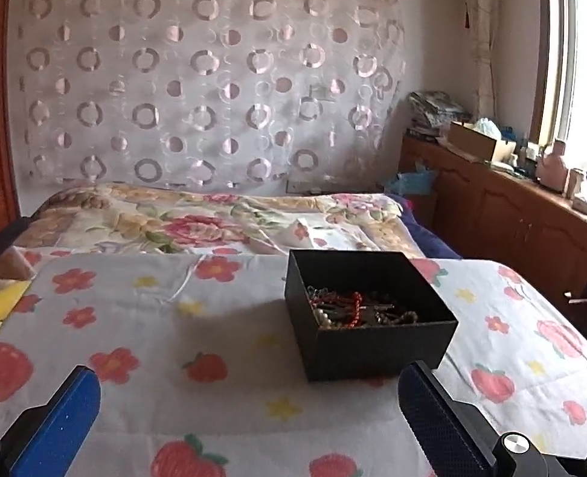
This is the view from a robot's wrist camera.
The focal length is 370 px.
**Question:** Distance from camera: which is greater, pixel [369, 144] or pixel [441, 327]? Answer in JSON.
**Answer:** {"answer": "pixel [369, 144]"}

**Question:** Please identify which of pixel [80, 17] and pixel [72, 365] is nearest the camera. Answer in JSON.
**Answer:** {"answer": "pixel [72, 365]"}

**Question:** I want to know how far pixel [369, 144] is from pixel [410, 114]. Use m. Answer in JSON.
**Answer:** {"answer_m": 0.37}

